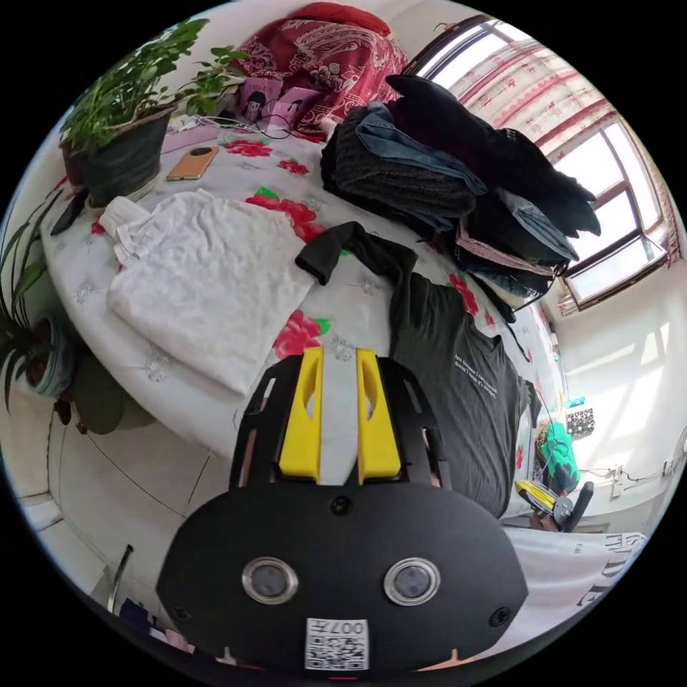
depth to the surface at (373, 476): 6.0 centimeters
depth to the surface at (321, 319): 31.5 centimeters
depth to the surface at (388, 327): 37.5 centimeters
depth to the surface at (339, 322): 32.9 centimeters
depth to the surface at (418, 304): 41.3 centimeters
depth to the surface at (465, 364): 45.1 centimeters
